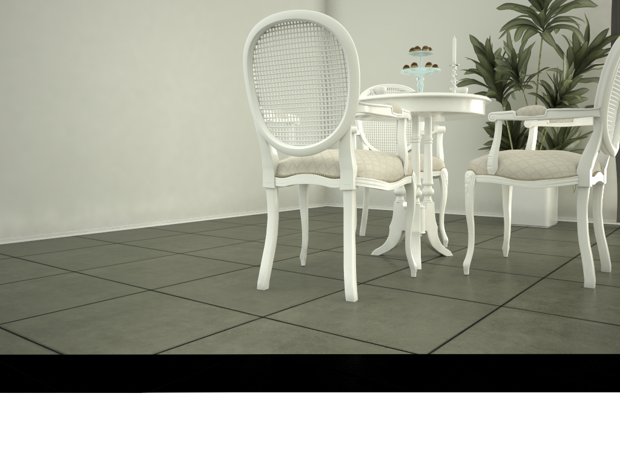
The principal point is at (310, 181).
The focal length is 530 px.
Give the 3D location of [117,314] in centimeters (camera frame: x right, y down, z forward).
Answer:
(-65, 45, 182)

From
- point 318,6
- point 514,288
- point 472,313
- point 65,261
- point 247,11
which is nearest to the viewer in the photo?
point 472,313

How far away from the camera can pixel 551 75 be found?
181 inches

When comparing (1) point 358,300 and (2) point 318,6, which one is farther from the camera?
(2) point 318,6

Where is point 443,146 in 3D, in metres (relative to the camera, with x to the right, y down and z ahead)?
(1.31, -0.35, 5.23)

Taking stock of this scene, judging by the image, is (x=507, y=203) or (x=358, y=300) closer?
(x=358, y=300)

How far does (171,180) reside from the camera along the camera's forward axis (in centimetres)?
439

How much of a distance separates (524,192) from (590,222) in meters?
0.73

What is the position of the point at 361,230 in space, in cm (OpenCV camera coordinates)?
(36, 33, 369)

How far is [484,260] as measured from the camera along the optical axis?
278 cm

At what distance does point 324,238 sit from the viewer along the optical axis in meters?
3.59

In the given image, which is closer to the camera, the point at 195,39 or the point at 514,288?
the point at 514,288

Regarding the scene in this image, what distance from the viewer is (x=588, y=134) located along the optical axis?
425 centimetres

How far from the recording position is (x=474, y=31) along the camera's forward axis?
501cm

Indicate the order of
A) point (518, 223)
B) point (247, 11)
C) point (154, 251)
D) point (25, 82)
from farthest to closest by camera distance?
point (247, 11), point (518, 223), point (25, 82), point (154, 251)

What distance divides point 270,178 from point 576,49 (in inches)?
122

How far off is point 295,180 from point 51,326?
977 mm

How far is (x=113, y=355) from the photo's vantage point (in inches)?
67.4

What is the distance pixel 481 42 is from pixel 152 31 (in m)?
2.94

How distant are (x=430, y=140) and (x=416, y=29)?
291cm

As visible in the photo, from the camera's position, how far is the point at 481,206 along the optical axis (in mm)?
5025

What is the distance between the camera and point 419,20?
17.5 feet

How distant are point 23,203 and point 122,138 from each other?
854 mm
